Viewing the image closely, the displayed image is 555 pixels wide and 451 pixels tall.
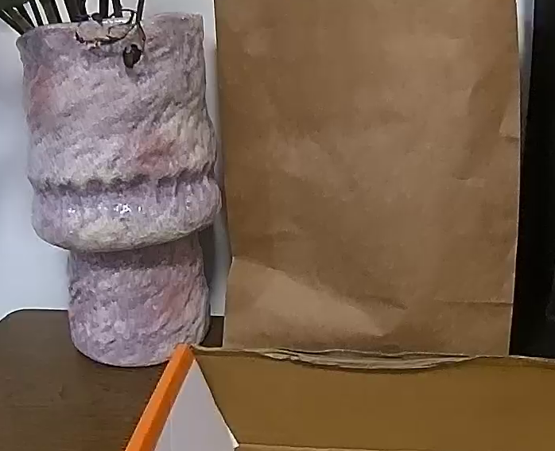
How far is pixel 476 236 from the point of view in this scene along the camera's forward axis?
14.72 inches

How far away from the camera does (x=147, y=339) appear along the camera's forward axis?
0.396 metres

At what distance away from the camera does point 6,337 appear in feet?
1.481

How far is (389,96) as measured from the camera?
0.370 metres

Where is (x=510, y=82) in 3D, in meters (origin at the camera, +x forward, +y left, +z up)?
(0.362, -0.150, 0.099)

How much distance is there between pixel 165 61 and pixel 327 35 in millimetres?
105

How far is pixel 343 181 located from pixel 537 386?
178 mm

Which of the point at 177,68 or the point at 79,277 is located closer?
the point at 177,68

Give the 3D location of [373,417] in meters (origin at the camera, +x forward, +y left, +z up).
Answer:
(0.293, -0.050, -0.098)

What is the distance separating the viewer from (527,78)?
394 mm

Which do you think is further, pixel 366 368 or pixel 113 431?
pixel 113 431

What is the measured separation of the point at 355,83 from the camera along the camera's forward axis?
14.71 inches

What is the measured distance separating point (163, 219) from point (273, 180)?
83mm

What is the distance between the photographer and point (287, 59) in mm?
386

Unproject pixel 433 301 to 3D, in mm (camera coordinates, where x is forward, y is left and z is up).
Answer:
(383, -103, -48)

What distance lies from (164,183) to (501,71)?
226 millimetres

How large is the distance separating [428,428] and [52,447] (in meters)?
0.216

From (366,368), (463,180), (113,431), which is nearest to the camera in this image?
(366,368)

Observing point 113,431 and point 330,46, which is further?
point 330,46

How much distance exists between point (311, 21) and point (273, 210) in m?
0.131

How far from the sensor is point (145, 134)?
0.349 metres

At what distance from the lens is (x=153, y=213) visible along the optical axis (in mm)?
360

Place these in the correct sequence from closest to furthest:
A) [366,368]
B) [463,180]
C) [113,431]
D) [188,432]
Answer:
[188,432] < [366,368] < [113,431] < [463,180]
